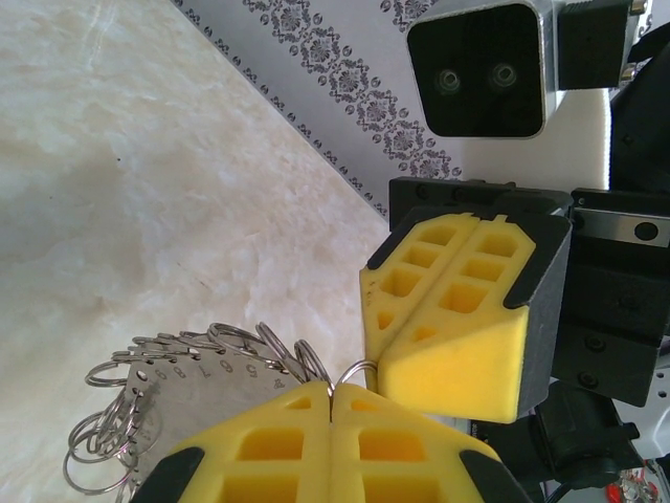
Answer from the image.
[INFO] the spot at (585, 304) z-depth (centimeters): 14.1
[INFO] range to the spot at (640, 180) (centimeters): 17.6
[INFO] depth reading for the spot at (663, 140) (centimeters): 16.7
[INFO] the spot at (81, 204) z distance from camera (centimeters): 29.8
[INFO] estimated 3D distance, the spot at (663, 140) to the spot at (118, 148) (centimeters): 36.8
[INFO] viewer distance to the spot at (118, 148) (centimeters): 35.0
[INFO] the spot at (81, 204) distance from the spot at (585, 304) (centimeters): 31.6
